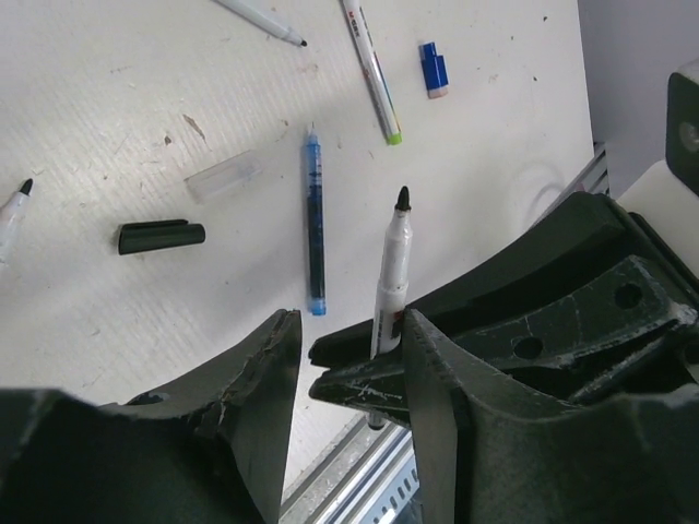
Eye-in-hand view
> To swap the places of the black cap at (142,237) and the blue cap at (433,62), which way in the image must the blue cap at (433,62) move, right or left?
left
> After rotating the image 180 degrees, does the blue cap at (433,62) appear to the left of the black cap at (142,237)?
yes
> If the photo were read like a map with north at the top, which of the blue pen at (314,199) or the blue cap at (433,62) would be further south?
the blue pen
> Relative to the gripper, which way, left or right in the camera view, is the thin white pen at (256,15)'s sideways misalignment?
left
